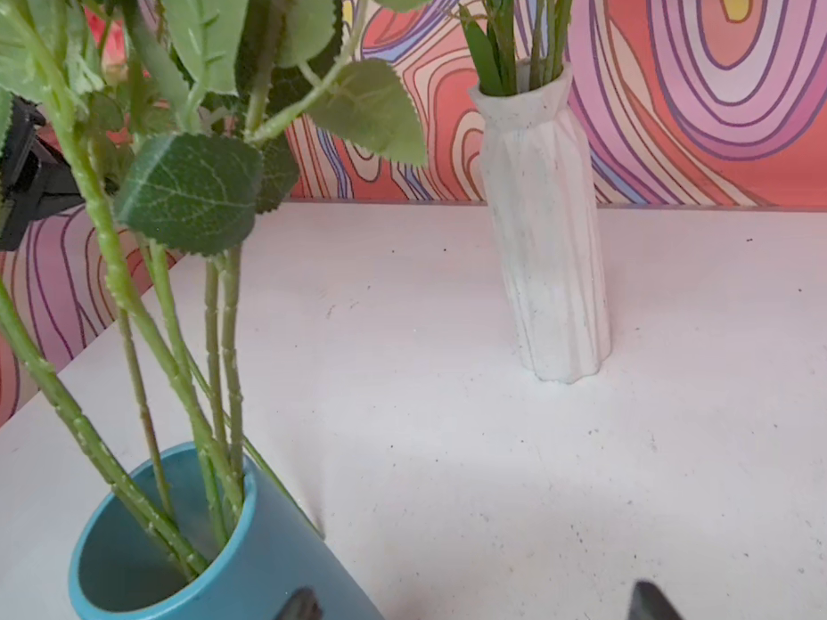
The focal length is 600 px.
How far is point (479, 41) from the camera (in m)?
0.404
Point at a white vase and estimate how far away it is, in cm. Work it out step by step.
Pixel: (536, 163)
Endpoints: (498, 237), (596, 220)
Size in the image = sqrt((596 - 498)^2 + (237 - 220)^2) = 99 px
Physical size: about 7.4 cm
Distance from the camera = focal length * physical size / size in the image = 600 * 7.4 / 99 = 44.8 cm
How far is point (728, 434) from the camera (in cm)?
44.8
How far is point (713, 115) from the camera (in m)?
0.643
